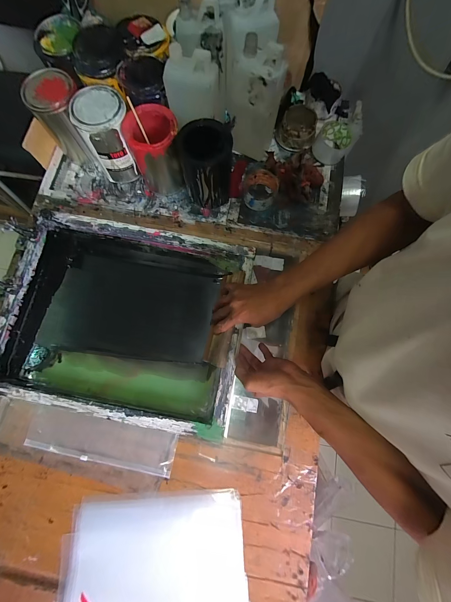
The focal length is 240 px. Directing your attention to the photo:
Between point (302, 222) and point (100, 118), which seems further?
point (302, 222)

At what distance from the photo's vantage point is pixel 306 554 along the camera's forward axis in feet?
1.429

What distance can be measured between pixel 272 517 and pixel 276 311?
15.60 inches

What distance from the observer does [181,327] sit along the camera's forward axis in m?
0.523

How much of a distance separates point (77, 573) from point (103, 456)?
0.609 ft

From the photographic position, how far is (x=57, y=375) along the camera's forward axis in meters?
0.498

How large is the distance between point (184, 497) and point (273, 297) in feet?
1.379

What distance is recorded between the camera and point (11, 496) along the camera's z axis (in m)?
0.453

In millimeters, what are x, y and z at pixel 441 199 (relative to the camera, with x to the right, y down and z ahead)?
(253, -119, 279)

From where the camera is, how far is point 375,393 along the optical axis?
27.2cm

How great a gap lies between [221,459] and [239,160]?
2.262 ft

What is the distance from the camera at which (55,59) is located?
0.498 metres

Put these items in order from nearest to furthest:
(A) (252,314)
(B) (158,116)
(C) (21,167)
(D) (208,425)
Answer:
(A) (252,314) < (D) (208,425) < (B) (158,116) < (C) (21,167)

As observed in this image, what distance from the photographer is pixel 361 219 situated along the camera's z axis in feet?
1.200

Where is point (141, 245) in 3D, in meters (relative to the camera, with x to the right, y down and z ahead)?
(-0.197, -0.131, 0.559)

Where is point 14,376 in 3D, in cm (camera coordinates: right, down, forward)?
(-44.9, 16.0, 50.7)

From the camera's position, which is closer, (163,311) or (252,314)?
(252,314)

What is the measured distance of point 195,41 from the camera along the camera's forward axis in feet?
1.574

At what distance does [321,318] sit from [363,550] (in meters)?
1.226

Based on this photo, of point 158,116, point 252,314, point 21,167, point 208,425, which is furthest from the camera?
point 21,167

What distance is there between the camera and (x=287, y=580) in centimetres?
42.9

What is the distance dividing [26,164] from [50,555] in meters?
0.996
